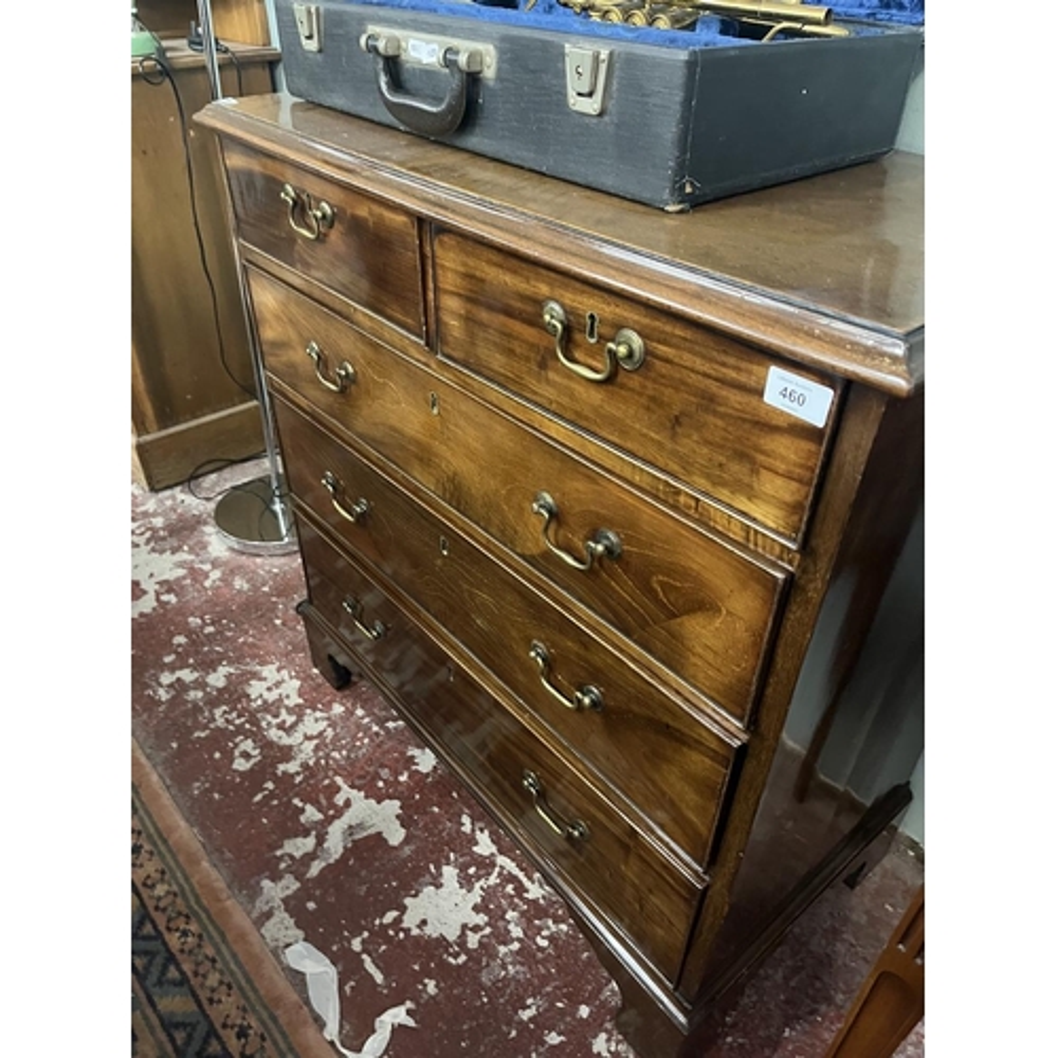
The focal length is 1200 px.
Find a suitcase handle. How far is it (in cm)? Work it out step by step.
Position in the image: (411, 104)
Endpoints: (360, 45), (464, 108)
Span in pixels = sqrt((464 - 360)^2 + (108 - 45)^2) = 122 px
Actual span: about 11.1 cm
Distance = focal length * actual span / span in pixels = 1200 * 11.1 / 122 = 109.2 cm
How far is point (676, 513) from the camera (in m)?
0.976
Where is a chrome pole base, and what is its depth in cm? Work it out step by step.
Position in the image: (257, 519)
Endpoints: (223, 496), (297, 546)
Span in pixels = sqrt((297 - 223)^2 + (546 - 496)^2) = 89 px
Actual span: about 17.0 cm
Distance = focal length * actual span / span in pixels = 1200 * 17.0 / 89 = 229.2 cm
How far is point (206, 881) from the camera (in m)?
1.553
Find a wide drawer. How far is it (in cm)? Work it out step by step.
Position in the image: (506, 489)
Endpoints: (248, 274), (764, 659)
Span in pixels = sqrt((764 - 248)^2 + (659 - 274)^2) = 644 px
Actual span: about 58.8 cm
Distance = focal length * actual span / span in pixels = 1200 * 58.8 / 644 = 109.6 cm
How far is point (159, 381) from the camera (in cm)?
226.6
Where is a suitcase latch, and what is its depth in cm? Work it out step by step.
Position in the image: (587, 79)
Endpoints: (582, 47), (587, 113)
Span in pixels = sqrt((587 - 582)^2 + (113 - 47)^2) = 66 px
Actual span: about 5.2 cm
Distance = focal length * actual span / span in pixels = 1200 * 5.2 / 66 = 94.5 cm
